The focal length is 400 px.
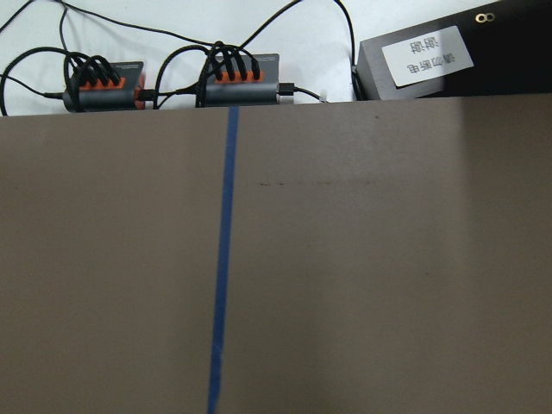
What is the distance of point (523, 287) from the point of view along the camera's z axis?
1.055 feet

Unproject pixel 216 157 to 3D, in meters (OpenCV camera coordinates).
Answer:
(-0.058, -0.046, 0.376)

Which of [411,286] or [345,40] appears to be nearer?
[411,286]

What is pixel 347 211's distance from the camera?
350mm

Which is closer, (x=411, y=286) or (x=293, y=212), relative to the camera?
(x=411, y=286)

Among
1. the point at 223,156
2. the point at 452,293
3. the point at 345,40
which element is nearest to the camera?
the point at 452,293

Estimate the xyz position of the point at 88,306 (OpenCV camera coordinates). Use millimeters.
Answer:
(-170, 91, 358)

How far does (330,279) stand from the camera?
34.0cm

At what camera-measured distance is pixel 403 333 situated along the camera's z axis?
32.4cm

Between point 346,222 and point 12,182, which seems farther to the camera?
point 12,182

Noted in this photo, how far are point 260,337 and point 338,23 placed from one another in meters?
0.39

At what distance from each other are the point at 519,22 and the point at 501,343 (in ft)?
1.05

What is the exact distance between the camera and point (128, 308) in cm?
35.4

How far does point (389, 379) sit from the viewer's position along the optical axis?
318 mm

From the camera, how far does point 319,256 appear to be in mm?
345

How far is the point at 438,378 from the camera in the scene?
314mm

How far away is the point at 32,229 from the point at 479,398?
41.7cm

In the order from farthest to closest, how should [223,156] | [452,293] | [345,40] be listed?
1. [345,40]
2. [223,156]
3. [452,293]

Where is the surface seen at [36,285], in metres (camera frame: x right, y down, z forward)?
(-0.222, 0.074, 0.368)

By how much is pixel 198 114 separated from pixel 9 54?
1.213ft

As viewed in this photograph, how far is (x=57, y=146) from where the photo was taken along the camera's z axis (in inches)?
15.65

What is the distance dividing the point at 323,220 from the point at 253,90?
194mm
